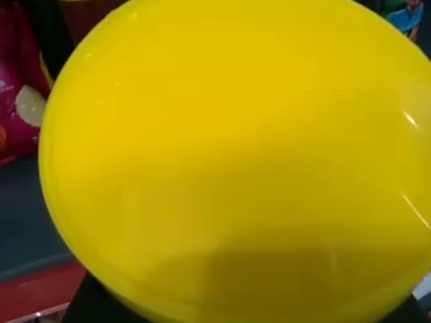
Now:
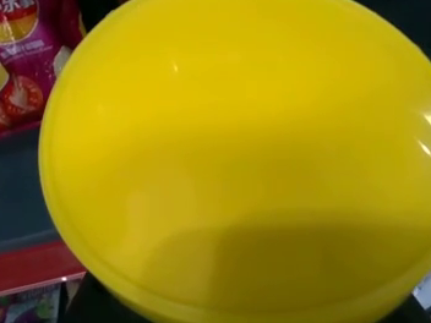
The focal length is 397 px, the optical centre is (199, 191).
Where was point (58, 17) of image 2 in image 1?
[18, 58]
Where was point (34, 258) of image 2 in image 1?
[3, 297]
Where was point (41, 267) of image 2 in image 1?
[10, 305]
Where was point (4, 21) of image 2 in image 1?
out of view
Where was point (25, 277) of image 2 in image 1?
out of view
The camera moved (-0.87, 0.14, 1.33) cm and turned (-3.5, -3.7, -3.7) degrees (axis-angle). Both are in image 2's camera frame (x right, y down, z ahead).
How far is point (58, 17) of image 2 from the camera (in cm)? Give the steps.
In image 1: (18, 58)
Lens distortion: small
Without the rotation = (18, 58) rotated by (3.5, 3.7, 3.7) degrees = (54, 24)
Parallax in y = 24 - 17 = 7 px, too small to triangulate
Estimated depth: about 44.7 cm
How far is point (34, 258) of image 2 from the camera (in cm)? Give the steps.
In image 1: (3, 297)
Lens distortion: small
Without the rotation = (3, 297) rotated by (3.5, 3.7, 3.7) degrees = (31, 257)
Parallax in x = 31 - 34 = -3 px, too small to triangulate
Estimated depth: about 33.8 cm
